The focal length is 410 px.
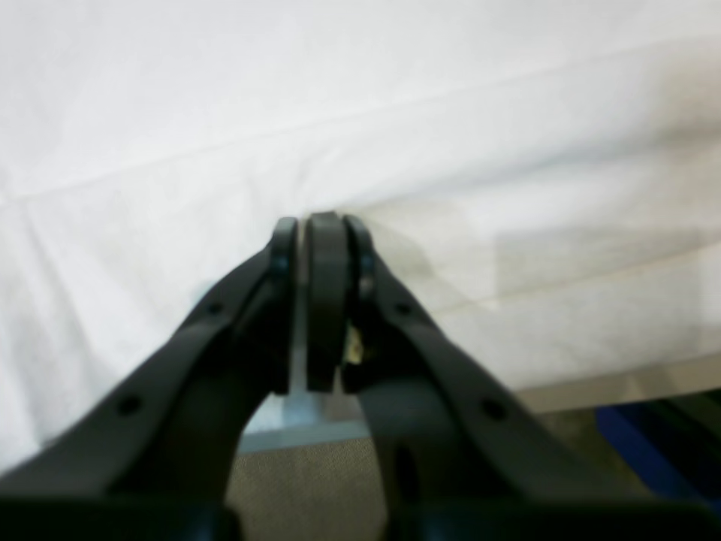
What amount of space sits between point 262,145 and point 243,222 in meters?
0.025

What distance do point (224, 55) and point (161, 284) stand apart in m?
0.073

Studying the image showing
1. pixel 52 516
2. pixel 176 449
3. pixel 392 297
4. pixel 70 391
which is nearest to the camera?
pixel 52 516

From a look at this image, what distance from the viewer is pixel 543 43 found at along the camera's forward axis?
0.123m

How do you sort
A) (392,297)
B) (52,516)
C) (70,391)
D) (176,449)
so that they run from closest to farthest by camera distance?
(52,516) → (176,449) → (392,297) → (70,391)

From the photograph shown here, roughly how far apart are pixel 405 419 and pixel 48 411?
12.5 centimetres

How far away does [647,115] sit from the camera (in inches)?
4.97

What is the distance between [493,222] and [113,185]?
121 mm

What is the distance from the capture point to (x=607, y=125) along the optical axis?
4.94 inches

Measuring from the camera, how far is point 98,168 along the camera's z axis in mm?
127

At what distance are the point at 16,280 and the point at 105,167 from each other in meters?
0.048

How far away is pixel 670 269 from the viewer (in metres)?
0.136

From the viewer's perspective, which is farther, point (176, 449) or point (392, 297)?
point (392, 297)

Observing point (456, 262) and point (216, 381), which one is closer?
point (216, 381)

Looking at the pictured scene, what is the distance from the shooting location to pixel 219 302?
0.086 meters

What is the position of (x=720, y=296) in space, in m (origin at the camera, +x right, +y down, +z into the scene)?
(0.110, 0.008, 0.135)

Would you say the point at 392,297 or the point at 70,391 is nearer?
the point at 392,297

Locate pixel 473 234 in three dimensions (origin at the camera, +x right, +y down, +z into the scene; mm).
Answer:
(33, -11, 126)

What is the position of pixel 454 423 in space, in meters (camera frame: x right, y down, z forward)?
(0.014, 0.023, 0.063)

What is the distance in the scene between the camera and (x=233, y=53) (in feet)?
0.391

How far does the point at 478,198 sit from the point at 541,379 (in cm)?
5.9

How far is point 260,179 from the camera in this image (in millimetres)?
129

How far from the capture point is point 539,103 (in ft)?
0.409
